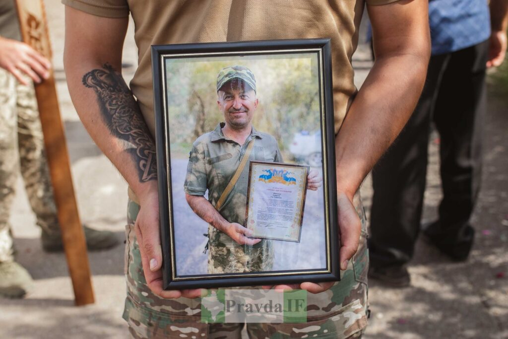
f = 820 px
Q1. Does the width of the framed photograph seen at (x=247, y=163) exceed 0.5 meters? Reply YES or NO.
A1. NO

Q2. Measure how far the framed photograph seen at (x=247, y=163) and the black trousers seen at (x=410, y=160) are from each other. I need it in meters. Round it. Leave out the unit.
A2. 1.5

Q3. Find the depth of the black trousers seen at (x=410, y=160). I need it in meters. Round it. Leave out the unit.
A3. 2.6

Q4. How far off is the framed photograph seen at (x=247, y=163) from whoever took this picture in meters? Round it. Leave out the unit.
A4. 1.2

